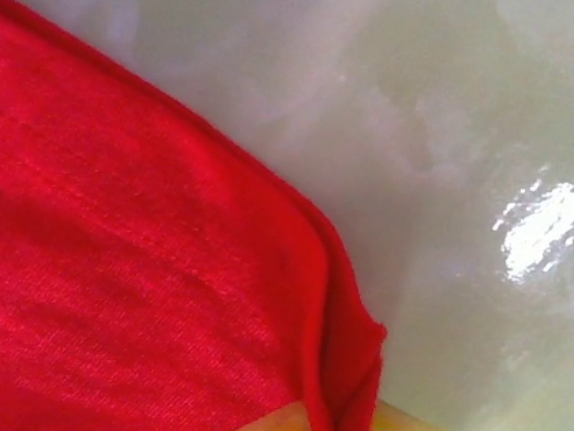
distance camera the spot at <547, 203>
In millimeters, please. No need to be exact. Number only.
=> 80
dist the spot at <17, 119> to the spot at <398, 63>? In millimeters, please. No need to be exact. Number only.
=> 58
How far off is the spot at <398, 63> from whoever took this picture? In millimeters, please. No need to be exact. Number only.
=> 77
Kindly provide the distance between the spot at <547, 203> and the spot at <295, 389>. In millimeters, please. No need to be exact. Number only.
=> 51
